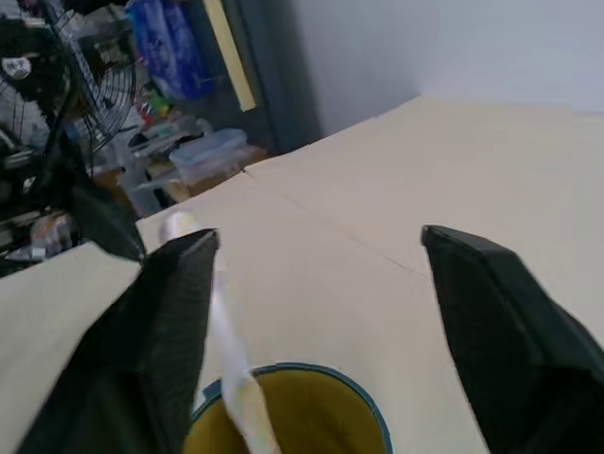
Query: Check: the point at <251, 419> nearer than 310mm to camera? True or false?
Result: true
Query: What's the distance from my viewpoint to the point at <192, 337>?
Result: 78mm, roughly.
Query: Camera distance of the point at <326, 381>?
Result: The point at <326, 381> sits about 177mm away.
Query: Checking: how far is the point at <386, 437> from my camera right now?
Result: Estimated at 155mm.
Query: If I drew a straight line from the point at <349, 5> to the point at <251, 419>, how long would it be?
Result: It's about 871mm.
